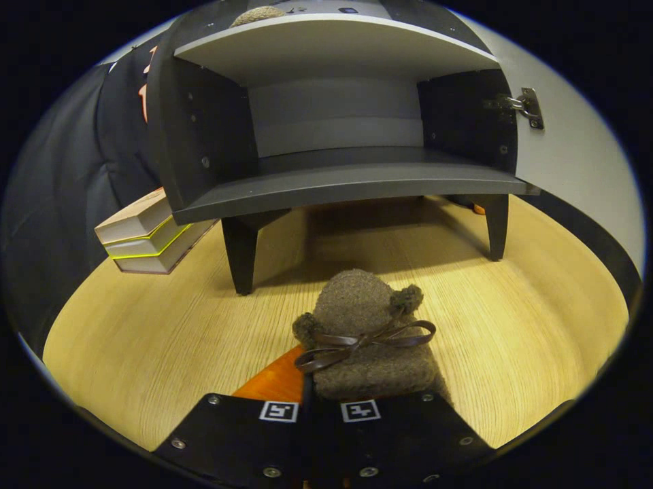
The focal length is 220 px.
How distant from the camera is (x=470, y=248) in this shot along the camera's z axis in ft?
0.823

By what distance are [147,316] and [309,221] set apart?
300 millimetres

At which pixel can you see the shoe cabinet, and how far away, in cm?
(340, 129), 36.9 cm

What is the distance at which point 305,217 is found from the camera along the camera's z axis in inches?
15.04

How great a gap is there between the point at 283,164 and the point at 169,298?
255 millimetres

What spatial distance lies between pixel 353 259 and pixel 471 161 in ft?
0.706

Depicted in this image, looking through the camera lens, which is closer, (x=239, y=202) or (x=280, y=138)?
(x=239, y=202)

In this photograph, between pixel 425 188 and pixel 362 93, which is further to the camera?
pixel 362 93

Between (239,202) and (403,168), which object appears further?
(403,168)

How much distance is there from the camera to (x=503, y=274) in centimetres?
19.9

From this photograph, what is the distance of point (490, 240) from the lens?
221 mm

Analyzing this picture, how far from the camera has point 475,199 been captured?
0.718ft

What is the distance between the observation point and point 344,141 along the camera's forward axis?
1.259 feet

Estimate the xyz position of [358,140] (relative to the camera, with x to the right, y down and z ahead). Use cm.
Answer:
(6.2, -23.0, 38.3)

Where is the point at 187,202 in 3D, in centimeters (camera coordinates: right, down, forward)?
(-11.6, -4.2, 15.8)

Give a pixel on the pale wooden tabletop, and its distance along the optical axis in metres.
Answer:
[162,339], 0.176 metres

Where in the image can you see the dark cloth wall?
[60,204]

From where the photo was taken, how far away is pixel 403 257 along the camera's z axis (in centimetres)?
25.6

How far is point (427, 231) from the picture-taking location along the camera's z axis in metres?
0.298

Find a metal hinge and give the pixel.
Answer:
(526, 105)

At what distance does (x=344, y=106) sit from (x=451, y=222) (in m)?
0.304
